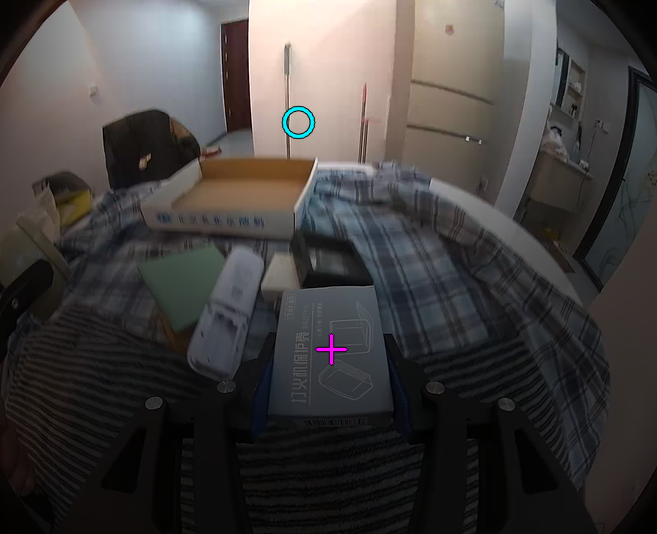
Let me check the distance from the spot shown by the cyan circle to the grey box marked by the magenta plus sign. 1.742 meters
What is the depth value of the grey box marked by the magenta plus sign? 0.097 meters
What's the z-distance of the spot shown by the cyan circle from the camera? 1.471 meters
